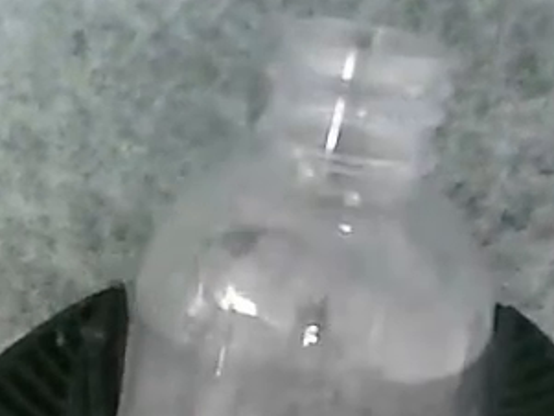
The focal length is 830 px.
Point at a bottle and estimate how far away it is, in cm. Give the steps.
Pixel: (339, 249)
Opposite edges: (133, 311), (480, 354)
Apparent size = √((480 − 133)² + (354 − 311)²) = 350 px
Actual size ≈ 5.0 cm
Distance = focal length × actual size / apparent size = 830 × 5.0 / 350 = 11.9 cm
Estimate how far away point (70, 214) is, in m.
0.122
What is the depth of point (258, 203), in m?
0.115
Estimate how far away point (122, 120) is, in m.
0.117
